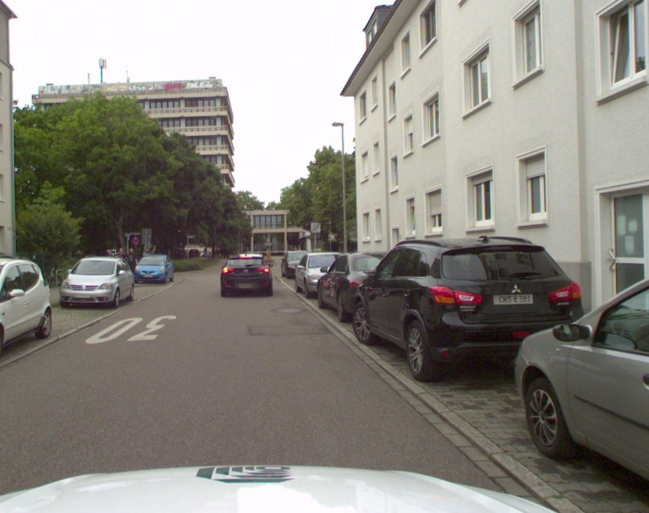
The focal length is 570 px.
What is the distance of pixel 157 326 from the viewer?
11705mm

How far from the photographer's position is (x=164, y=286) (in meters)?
26.9

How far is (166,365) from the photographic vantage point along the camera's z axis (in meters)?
7.60

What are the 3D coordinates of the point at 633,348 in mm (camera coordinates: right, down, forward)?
(1722, 519, 3620)

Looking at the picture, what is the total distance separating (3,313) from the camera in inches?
338

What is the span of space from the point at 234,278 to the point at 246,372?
11.5 meters

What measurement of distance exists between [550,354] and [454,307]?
2047 mm

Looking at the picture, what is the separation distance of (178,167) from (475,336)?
4287cm

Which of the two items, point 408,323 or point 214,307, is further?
point 214,307

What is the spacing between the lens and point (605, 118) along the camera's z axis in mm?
10679

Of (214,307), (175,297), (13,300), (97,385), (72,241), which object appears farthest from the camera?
(72,241)

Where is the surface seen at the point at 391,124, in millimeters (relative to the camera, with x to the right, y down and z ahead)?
(2660, -5570, 25174)

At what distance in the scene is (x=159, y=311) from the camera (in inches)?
592

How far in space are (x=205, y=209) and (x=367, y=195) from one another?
84.7ft

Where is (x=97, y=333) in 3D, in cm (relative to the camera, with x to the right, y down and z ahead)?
(-472, 156, 1124)

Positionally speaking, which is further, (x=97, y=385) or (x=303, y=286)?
(x=303, y=286)

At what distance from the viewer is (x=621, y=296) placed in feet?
12.2

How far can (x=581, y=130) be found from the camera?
11.2m

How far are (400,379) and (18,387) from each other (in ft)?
15.0

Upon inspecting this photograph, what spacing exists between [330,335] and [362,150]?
21497 millimetres

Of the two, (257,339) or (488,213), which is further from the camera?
(488,213)

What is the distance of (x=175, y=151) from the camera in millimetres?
49734

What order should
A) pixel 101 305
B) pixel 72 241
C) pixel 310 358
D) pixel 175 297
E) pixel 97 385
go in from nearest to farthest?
1. pixel 97 385
2. pixel 310 358
3. pixel 101 305
4. pixel 175 297
5. pixel 72 241
